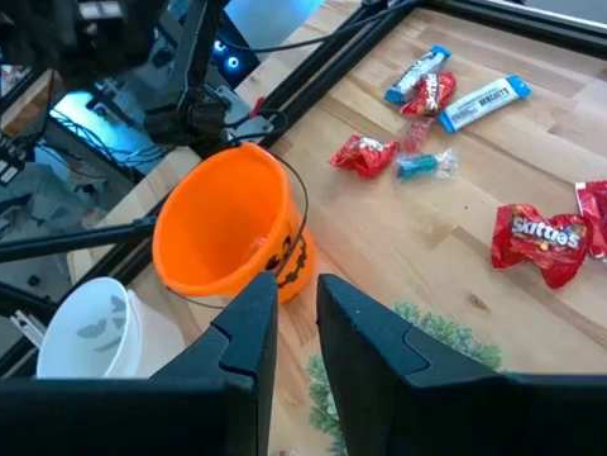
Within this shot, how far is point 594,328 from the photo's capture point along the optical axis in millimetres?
349

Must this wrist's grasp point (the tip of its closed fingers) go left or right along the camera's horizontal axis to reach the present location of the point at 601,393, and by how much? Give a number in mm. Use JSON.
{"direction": "right", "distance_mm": 25}

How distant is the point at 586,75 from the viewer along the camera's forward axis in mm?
455

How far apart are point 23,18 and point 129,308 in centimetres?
28.7

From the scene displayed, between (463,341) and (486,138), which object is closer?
(463,341)

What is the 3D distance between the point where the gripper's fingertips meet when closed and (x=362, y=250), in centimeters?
37.3

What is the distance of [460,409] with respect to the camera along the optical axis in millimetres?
48

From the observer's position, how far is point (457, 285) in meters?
0.412

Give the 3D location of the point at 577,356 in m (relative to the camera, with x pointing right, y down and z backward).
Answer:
(0.216, 0.102, -0.345)

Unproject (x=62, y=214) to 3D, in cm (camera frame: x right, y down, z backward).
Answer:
(-113.7, -6.3, -184.9)

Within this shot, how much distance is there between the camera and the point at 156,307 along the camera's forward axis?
586mm

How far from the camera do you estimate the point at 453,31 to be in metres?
0.571

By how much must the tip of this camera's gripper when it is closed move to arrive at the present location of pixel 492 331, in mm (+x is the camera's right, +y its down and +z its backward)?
(166, 73, -271)

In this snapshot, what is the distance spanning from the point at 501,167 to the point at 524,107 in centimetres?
8.0

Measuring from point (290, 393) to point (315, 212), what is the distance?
0.219 meters

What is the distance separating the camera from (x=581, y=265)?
37.3 cm

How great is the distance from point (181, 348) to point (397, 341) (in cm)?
50.3

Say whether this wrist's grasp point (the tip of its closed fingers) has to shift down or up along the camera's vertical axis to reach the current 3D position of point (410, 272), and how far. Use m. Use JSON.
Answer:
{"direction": "down", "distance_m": 0.028}

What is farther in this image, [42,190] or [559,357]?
[42,190]

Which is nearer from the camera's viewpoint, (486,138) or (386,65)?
(486,138)

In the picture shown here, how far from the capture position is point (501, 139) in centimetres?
46.4

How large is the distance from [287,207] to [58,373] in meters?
0.352

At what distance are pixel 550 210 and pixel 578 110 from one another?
11.8cm

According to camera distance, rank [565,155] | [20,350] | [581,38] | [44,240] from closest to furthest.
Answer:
[565,155], [581,38], [44,240], [20,350]

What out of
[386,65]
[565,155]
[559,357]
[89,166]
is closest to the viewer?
[559,357]

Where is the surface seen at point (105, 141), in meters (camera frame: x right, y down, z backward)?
(-0.858, -0.376, -1.714)

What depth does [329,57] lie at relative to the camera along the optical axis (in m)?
0.651
